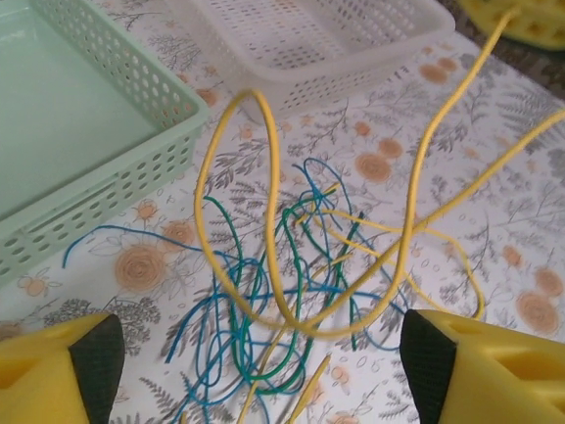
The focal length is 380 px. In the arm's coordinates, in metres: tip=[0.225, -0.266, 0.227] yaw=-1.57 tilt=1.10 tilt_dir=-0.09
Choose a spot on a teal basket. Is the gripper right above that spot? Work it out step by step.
Teal basket: pixel (66, 122)
Going straight down, the gripper lands at: (208, 418)
Offset right in the picture ≈ -0.160 m
Offset up in the picture ≈ 0.250 m
Picture right, in the arm's axes = (cos(yaw), sin(yaw)) = (cos(-1.57), sin(-1.57)) = (0.001, -1.000)
Picture up, in the arm's axes = (-sin(yaw), cos(yaw)) = (1.000, 0.001)
Move = offset right × picture right + offset up × picture up = -0.160 × (0.001, -1.000) + 0.250 × (1.000, 0.001) = (0.250, 0.160) m
Target = tip + move = (0.225, -0.266) + (0.250, 0.160) = (0.475, -0.106) m
Length of the move = √(0.250² + 0.160²) = 0.297 m
Lined up (within 0.02 m)? 0.297 ≥ 0.02, so no
